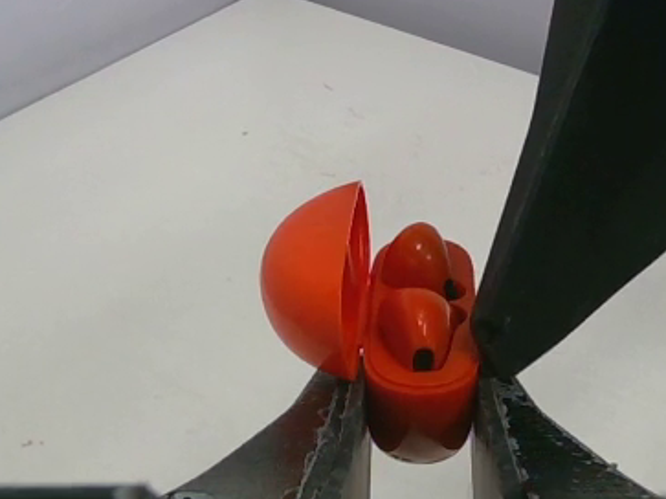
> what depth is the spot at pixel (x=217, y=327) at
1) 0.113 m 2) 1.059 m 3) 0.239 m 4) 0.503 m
4) 0.503 m
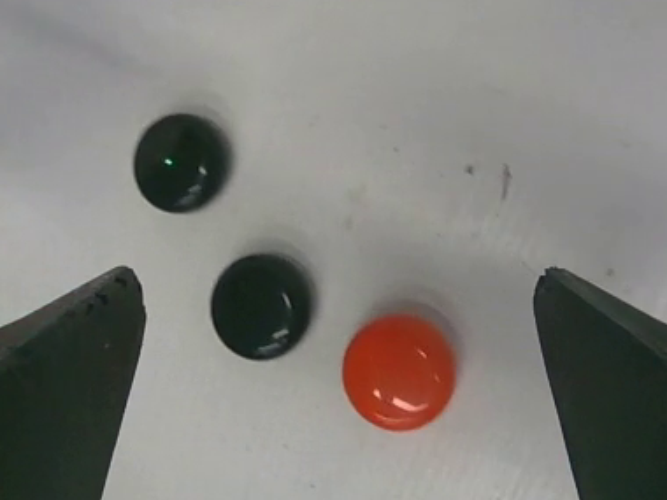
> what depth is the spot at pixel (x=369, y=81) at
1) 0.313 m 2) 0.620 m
1) 0.313 m
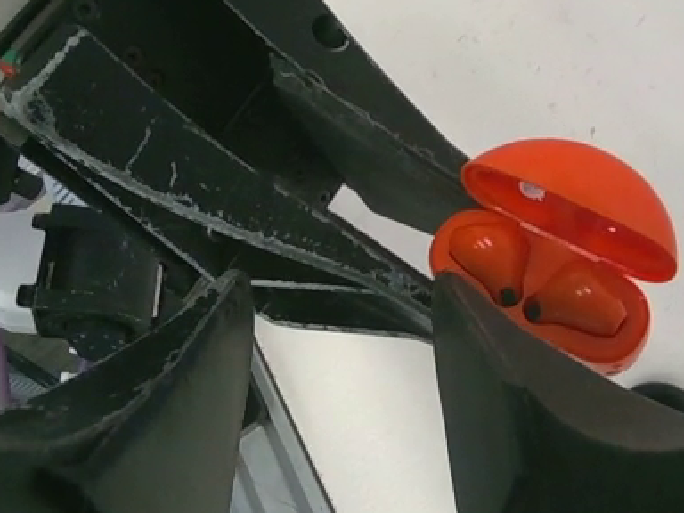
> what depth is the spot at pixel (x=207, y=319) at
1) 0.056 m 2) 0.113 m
2) 0.113 m
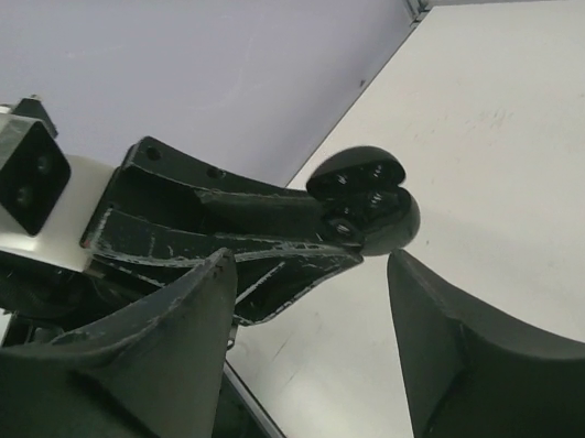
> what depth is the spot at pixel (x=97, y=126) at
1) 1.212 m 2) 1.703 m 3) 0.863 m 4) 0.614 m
4) 0.614 m
